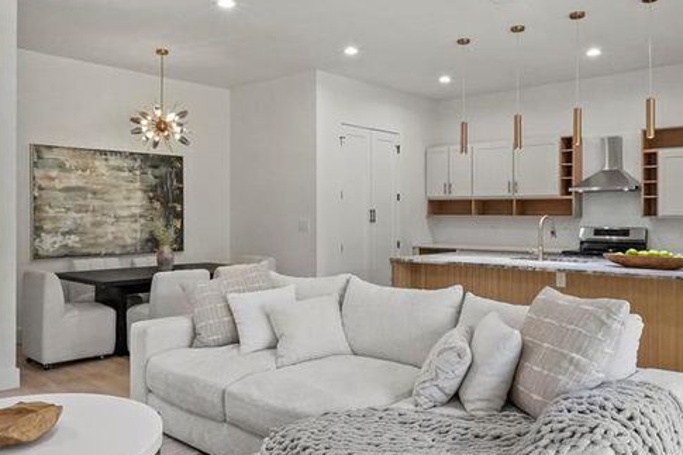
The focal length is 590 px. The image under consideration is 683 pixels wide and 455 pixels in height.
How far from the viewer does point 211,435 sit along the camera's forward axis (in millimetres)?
3055

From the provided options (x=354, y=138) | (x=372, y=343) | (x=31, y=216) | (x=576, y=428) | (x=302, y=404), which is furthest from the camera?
(x=354, y=138)

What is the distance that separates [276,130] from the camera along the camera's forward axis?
6.91 metres

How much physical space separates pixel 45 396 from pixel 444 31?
162 inches

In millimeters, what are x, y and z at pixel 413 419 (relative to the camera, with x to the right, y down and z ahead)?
(282, 749, 2338)

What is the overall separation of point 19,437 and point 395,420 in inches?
53.0

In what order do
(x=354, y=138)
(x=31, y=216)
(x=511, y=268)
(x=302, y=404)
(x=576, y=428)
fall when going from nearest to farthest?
1. (x=576, y=428)
2. (x=302, y=404)
3. (x=511, y=268)
4. (x=31, y=216)
5. (x=354, y=138)

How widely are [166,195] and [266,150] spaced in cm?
127

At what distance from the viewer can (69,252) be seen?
6.07 metres

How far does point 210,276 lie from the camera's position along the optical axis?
5.61m

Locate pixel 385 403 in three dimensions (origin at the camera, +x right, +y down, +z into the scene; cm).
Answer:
(19, 78, 263)

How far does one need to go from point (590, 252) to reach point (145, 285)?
4686 mm

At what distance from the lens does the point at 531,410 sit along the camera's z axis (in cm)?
229

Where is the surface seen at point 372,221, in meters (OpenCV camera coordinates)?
(0.38, -0.08, 7.25)

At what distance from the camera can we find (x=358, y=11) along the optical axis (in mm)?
4594

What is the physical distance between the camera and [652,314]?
418cm

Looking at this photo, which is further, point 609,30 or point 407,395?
point 609,30

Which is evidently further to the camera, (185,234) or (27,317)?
(185,234)

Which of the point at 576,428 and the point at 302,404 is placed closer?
the point at 576,428

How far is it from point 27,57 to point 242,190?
2727mm

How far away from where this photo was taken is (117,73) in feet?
21.3

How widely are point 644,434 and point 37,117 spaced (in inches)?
233

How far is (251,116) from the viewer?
7.23m
